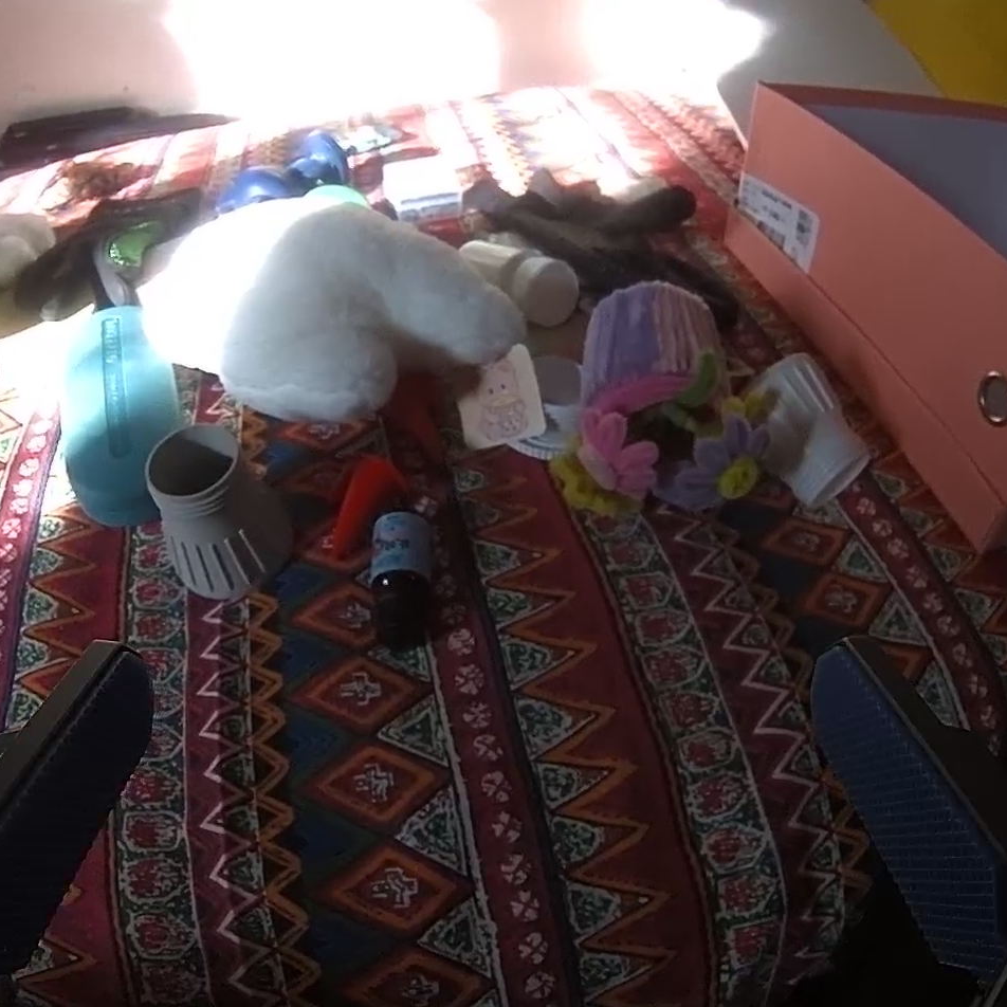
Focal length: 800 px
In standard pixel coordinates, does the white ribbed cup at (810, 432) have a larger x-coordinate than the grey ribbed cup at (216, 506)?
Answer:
yes
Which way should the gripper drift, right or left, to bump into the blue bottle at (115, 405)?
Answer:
left
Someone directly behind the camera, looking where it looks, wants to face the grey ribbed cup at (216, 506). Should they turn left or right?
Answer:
left
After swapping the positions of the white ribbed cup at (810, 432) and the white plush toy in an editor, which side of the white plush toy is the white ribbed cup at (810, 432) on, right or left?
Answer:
left
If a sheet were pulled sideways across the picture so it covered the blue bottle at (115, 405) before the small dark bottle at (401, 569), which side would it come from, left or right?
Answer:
left
